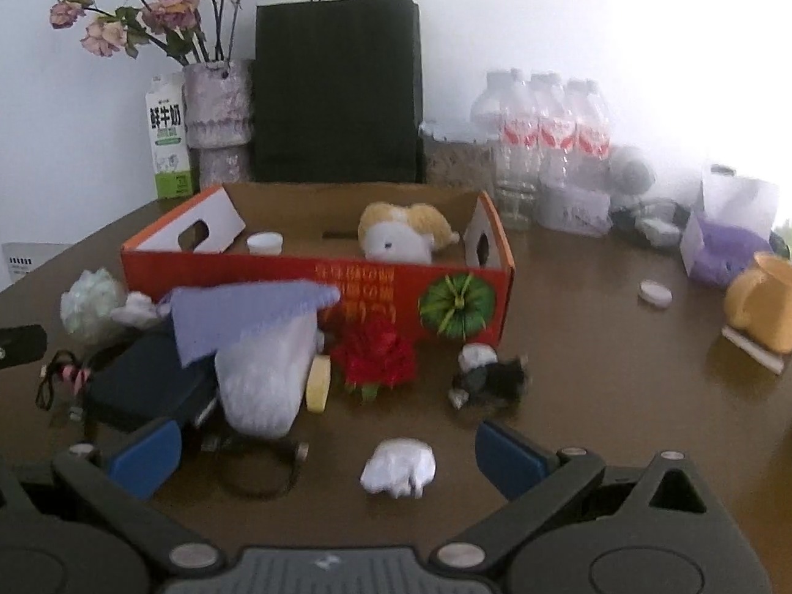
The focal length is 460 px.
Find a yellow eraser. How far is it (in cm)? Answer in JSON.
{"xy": [316, 393], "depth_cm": 29.1}
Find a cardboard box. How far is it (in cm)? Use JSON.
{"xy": [455, 296], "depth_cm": 32.9}
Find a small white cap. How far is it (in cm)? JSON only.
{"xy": [656, 293], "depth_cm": 40.6}
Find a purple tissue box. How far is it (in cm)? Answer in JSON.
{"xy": [717, 252], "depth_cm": 42.3}
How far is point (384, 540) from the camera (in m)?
0.21
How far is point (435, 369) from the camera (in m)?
0.33
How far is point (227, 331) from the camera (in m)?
0.25
